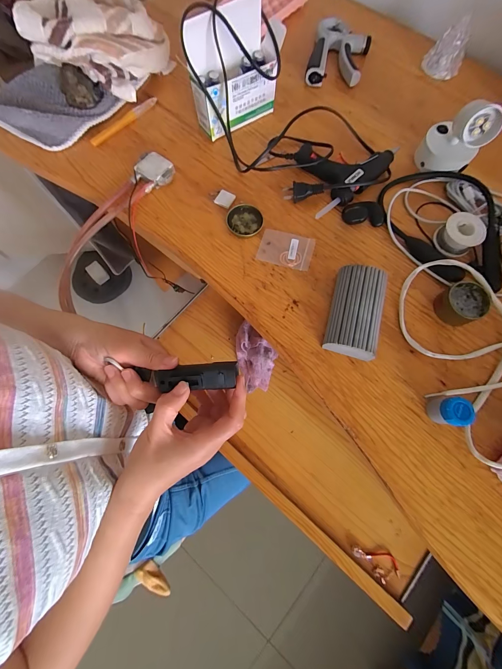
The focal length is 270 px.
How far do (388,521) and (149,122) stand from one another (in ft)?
2.323

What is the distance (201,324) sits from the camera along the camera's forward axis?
460 mm

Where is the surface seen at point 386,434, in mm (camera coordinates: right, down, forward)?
(155, 114, 310)

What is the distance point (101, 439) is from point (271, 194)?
1.269ft

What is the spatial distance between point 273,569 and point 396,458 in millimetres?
1382

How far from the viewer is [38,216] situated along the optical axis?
0.958 m

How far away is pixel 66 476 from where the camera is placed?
0.227 meters

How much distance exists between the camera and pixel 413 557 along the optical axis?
1.199 feet

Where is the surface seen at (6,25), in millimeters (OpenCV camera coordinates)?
(-710, -897, 788)

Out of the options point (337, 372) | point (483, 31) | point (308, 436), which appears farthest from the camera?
point (483, 31)

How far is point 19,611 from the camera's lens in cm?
17.6

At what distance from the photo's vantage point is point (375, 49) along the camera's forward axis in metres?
0.488

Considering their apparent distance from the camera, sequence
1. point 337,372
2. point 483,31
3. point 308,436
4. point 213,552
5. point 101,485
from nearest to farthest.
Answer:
1. point 101,485
2. point 337,372
3. point 308,436
4. point 483,31
5. point 213,552

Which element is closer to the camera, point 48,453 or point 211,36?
point 48,453

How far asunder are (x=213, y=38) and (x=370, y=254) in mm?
346

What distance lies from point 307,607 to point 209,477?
1.188 metres

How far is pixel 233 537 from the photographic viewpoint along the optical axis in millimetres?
1538

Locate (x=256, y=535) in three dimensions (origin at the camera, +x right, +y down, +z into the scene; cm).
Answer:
(3.1, 111.9, 150.9)

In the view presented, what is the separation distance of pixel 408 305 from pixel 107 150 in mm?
500

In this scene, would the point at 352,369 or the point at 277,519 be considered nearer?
the point at 352,369

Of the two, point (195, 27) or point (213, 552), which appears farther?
point (213, 552)

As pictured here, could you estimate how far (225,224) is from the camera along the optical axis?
15.18 inches

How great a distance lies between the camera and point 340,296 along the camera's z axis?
332mm
